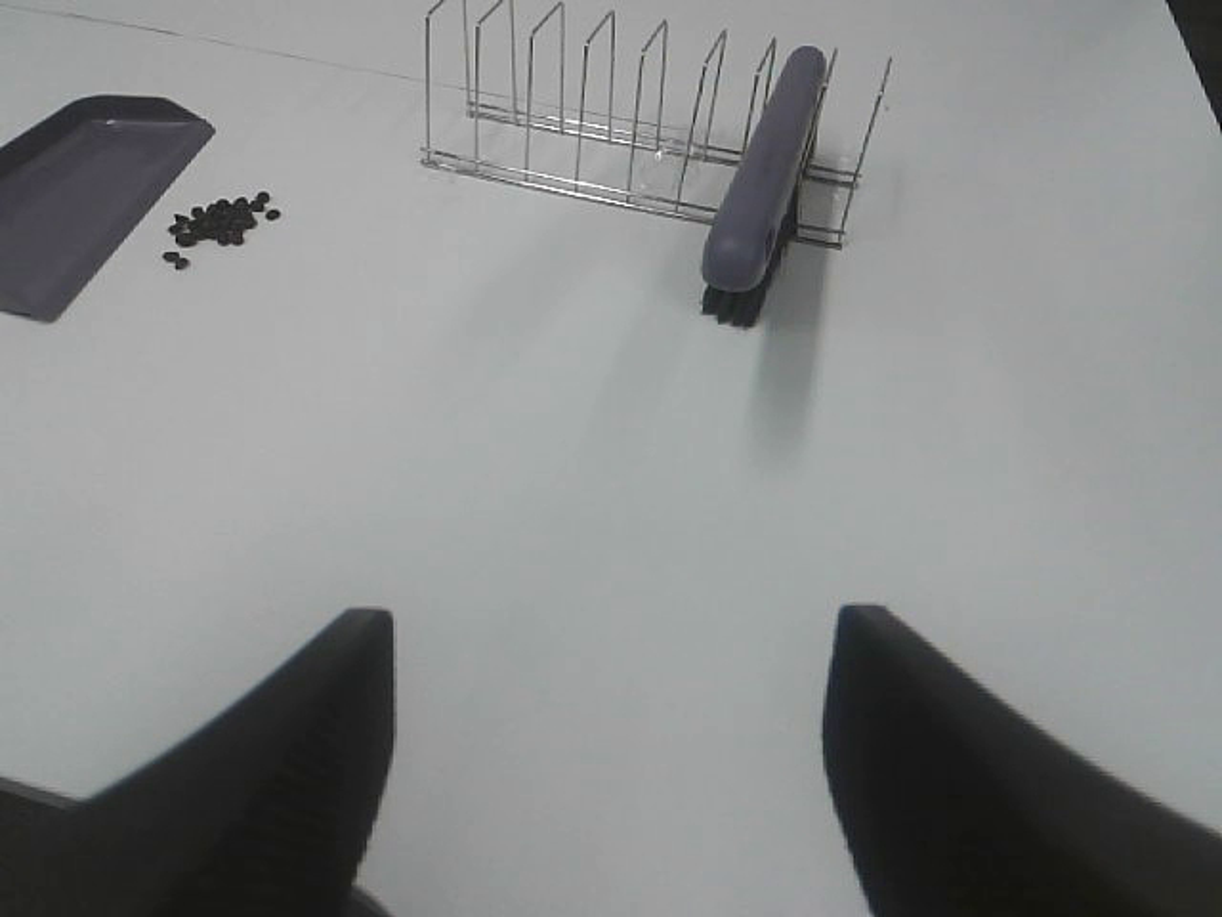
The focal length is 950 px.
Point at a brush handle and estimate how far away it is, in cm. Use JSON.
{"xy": [745, 234], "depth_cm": 40.9}
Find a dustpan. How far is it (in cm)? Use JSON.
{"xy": [86, 170], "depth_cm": 63.0}
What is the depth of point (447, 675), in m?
0.396
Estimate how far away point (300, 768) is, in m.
0.086
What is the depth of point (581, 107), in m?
0.683
